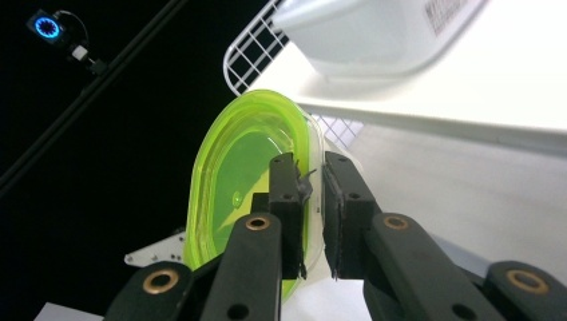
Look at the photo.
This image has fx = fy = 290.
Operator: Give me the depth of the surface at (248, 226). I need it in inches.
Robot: 2.8 in
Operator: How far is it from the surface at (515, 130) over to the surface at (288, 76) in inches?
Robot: 9.0 in
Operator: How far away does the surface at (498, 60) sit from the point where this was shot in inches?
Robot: 5.4 in
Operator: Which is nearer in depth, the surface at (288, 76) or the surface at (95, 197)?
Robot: The surface at (288, 76)
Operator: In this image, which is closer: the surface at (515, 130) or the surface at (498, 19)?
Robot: The surface at (515, 130)
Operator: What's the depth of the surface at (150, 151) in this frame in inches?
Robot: 44.3 in
